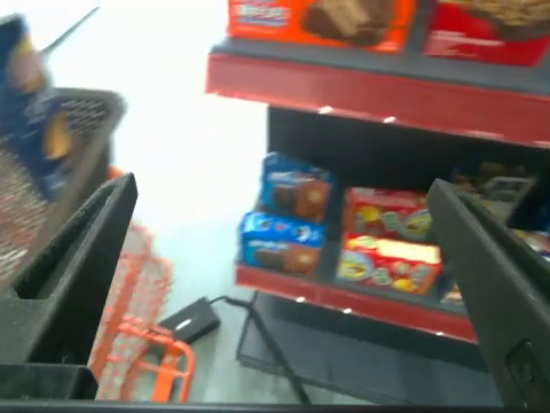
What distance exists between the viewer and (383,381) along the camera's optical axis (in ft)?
2.86

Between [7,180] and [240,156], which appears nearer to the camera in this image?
[7,180]

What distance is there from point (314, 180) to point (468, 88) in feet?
1.18

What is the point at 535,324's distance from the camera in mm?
79

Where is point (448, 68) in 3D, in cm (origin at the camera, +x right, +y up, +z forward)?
(15.2, 12.1, 34.0)

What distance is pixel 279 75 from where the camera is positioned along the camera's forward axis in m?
0.34

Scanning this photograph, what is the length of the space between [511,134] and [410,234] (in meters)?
0.31

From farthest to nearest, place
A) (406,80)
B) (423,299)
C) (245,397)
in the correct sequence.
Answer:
(245,397)
(423,299)
(406,80)

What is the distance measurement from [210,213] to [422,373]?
761 mm

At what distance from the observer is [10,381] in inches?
2.31

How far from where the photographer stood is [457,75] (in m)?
0.34

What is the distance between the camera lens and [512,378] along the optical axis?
0.281 feet

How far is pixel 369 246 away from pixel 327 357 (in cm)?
42.7

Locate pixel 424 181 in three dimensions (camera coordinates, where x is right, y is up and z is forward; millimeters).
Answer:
(243, 40, 632)

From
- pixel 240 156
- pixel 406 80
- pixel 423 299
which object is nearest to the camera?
pixel 406 80

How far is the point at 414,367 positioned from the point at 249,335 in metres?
0.40

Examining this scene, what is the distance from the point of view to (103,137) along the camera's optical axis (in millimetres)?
363

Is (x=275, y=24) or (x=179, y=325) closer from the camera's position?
(x=275, y=24)

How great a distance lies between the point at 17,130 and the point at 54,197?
78mm

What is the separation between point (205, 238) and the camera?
1195 millimetres

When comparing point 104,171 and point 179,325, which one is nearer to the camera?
point 104,171

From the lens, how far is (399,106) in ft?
1.12

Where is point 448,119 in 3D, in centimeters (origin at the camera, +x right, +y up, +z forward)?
(15.3, 7.7, 34.3)
